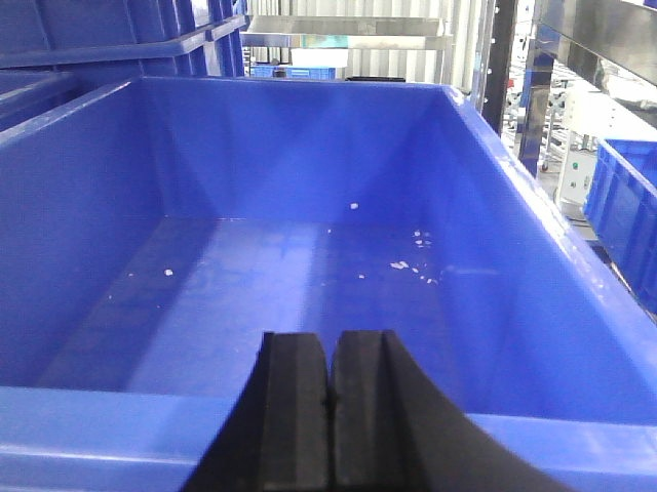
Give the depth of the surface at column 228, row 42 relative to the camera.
The distance between the lens and the surface at column 228, row 42 is 77.2 cm.
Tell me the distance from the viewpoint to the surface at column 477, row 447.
Looking through the camera, the surface at column 477, row 447 is about 7.6 cm away.
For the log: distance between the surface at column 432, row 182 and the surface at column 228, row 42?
The surface at column 228, row 42 lies at a distance from the surface at column 432, row 182 of about 41.5 cm.
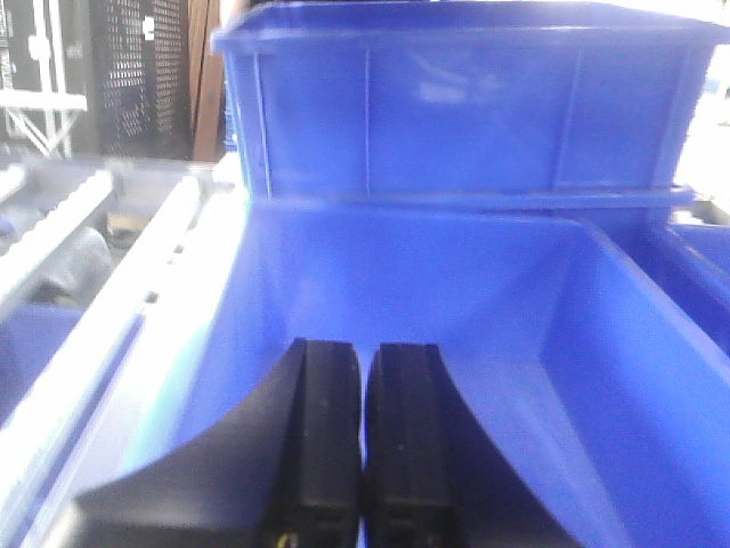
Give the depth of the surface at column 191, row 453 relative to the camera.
The distance between the lens and the surface at column 191, row 453 is 7.6 cm.
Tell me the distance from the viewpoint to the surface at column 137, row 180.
Looking through the camera, the surface at column 137, row 180 is about 100.8 cm away.
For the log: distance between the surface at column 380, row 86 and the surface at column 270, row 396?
The surface at column 270, row 396 lies at a distance from the surface at column 380, row 86 of about 46.0 cm.
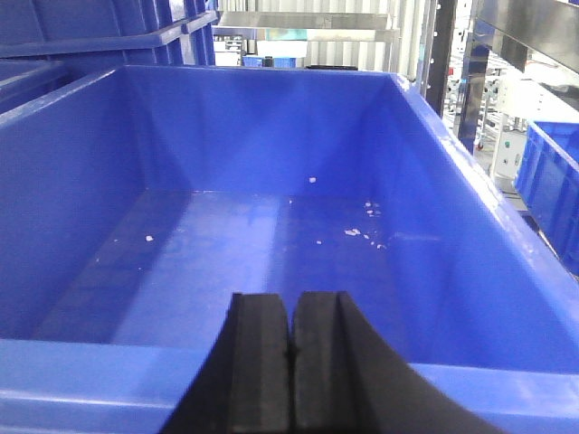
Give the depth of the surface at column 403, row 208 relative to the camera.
The distance between the lens and the surface at column 403, row 208 is 43.2 cm.
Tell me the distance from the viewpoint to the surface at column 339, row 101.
Looking through the camera, the surface at column 339, row 101 is about 56.0 cm away.
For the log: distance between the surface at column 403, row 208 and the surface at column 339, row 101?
The surface at column 339, row 101 lies at a distance from the surface at column 403, row 208 of about 19.0 cm.
